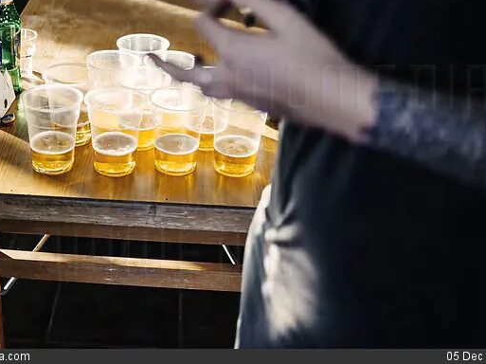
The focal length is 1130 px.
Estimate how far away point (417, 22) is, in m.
1.218
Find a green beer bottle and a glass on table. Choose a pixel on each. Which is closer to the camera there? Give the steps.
Green beer bottle: at (3, 27), depth ≈ 200.3 cm
Glass on table: at (114, 129), depth ≈ 175.8 cm
Depths: 175.8 < 200.3
Closer: glass on table
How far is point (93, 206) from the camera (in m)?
1.674
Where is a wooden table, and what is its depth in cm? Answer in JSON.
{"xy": [86, 193], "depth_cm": 168.7}
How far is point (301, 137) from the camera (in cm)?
131.1
